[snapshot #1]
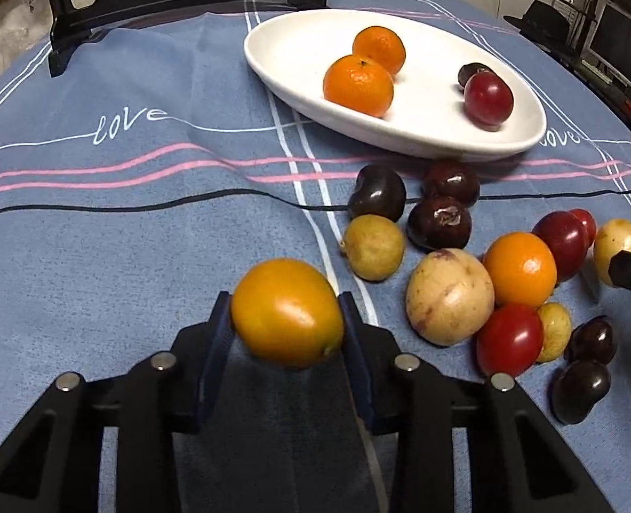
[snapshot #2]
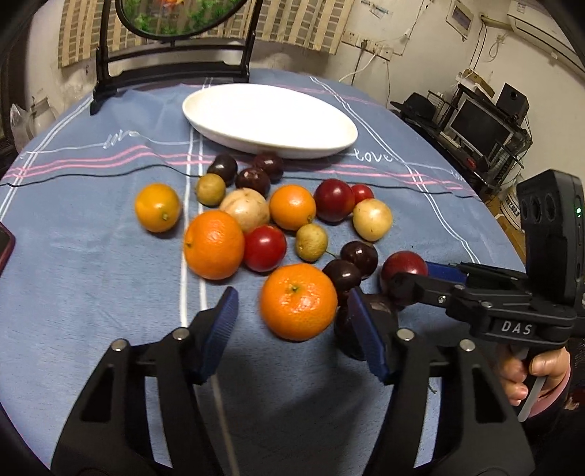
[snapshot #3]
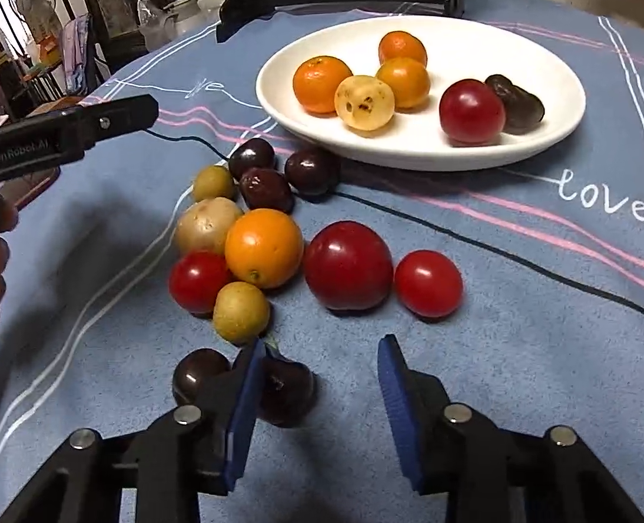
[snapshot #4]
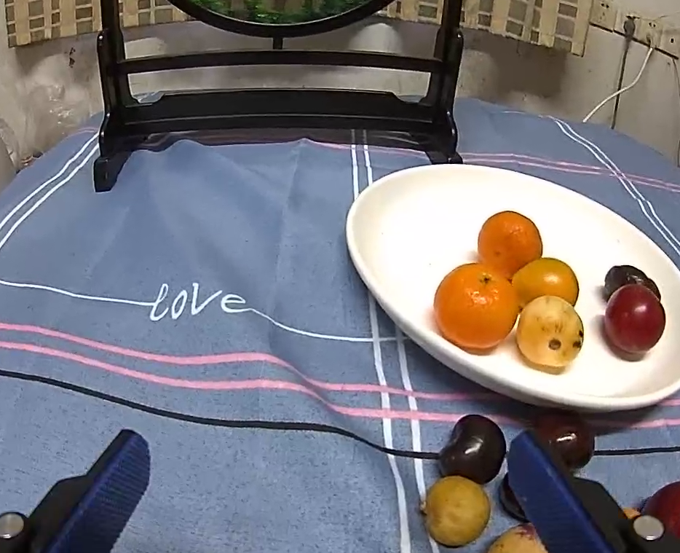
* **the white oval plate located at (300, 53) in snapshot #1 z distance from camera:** 24.8 cm.
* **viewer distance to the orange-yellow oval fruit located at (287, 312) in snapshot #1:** 10.1 cm.
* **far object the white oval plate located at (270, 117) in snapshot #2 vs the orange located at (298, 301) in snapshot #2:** The white oval plate.
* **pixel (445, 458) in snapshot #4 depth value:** 17.5 cm.
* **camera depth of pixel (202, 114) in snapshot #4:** 43.0 cm.
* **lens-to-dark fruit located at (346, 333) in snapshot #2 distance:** 12.5 cm.
